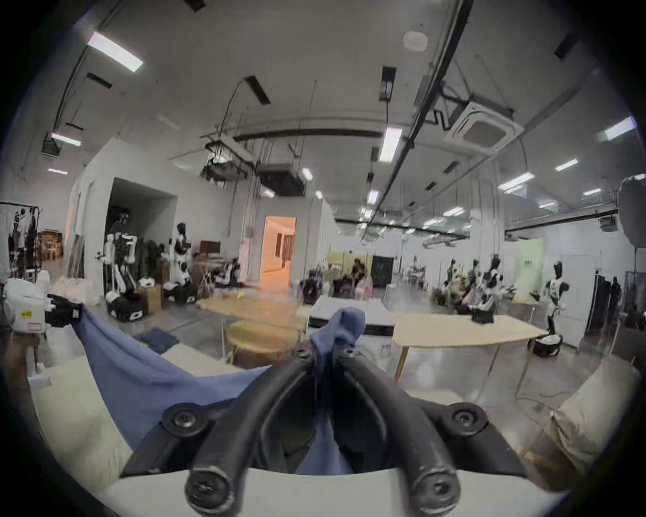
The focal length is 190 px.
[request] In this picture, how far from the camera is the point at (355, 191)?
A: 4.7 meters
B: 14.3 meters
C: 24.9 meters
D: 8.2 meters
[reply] D
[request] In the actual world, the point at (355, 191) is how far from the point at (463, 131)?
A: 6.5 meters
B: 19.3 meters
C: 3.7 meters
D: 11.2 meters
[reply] A
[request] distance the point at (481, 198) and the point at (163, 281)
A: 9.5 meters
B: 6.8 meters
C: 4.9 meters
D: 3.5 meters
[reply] A
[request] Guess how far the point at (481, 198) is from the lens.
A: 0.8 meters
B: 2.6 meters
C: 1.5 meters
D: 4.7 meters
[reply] D
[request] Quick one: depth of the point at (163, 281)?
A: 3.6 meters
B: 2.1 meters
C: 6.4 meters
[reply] A
